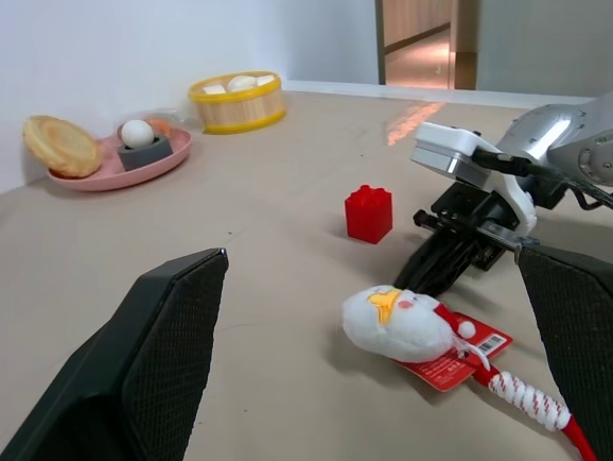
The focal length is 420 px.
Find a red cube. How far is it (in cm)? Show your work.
Position in the image: (367, 212)
Edges: (368, 185), (368, 242)
Span in the image = 242 - 185 = 57 px
True span ~ 5.1 cm
Distance from the camera = focal length * true span / span in the image = 420 * 5.1 / 57 = 37.6 cm
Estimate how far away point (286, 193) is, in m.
0.47
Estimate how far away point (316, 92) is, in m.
0.85
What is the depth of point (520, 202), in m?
0.28
